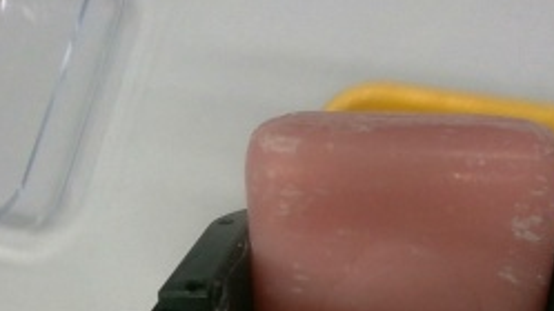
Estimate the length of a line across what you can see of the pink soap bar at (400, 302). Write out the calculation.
True size ~ 4.5 cm
Edges: (256, 302), (543, 302)
Size in the image = 543 - 256 = 287 px
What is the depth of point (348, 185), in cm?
7.0
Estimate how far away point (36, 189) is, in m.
0.219
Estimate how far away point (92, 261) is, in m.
0.205
